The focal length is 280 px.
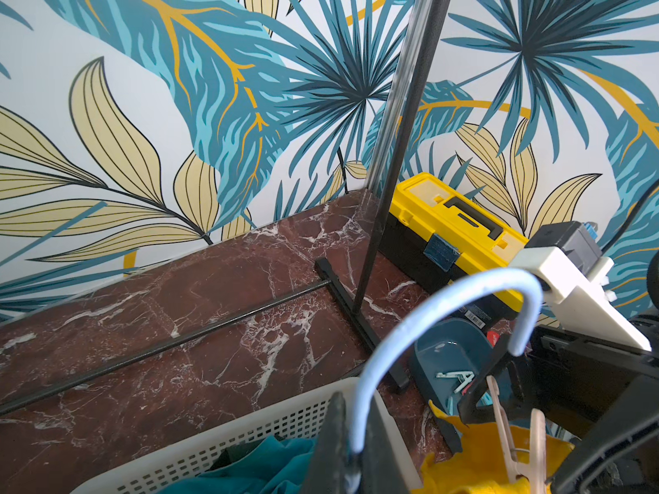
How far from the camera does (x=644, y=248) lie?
46.6 cm

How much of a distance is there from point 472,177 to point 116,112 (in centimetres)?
71.5

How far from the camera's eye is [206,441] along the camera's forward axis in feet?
1.052

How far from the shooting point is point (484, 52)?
0.567 metres

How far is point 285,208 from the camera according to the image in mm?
763

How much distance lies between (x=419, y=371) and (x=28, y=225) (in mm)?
635

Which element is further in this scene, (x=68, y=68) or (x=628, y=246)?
(x=628, y=246)

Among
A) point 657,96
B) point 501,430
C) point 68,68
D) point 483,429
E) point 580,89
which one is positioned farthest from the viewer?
point 580,89

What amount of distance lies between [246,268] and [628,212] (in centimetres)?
75.4

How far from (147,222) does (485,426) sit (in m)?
0.597

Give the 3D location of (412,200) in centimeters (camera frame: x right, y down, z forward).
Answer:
(18.2, -9.4, 58.9)

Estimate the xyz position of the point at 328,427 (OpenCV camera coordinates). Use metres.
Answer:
(0.000, 0.047, 0.076)

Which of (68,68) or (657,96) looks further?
(657,96)

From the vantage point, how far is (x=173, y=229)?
589mm

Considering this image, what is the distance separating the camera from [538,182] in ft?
1.856

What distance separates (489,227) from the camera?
57.8 centimetres

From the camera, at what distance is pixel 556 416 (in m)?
0.205

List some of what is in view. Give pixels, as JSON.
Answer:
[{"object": "blue hanger", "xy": [449, 295]}]
